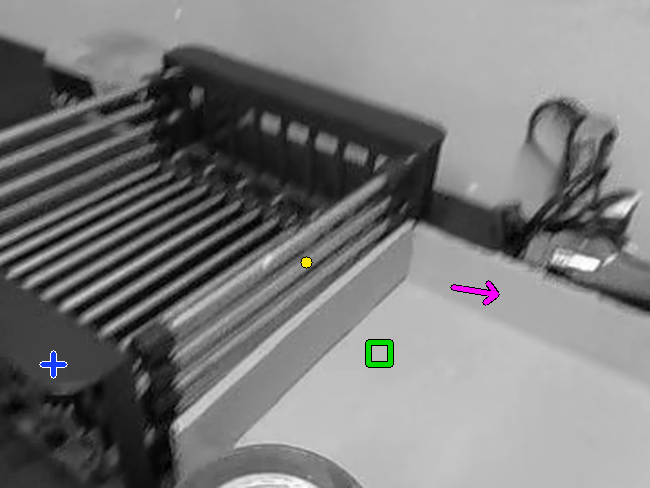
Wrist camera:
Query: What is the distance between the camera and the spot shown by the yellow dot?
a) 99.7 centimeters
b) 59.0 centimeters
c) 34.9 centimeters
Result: c
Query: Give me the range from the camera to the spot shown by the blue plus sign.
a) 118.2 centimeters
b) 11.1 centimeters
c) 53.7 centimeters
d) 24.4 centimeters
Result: d
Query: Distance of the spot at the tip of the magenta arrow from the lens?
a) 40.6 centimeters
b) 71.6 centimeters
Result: a
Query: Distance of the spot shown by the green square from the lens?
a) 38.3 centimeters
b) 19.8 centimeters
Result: a
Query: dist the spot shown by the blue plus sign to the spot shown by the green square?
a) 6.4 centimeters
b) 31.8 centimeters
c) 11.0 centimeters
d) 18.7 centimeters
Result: d
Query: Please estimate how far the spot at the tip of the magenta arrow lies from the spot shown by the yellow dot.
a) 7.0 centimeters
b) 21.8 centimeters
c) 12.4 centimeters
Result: c
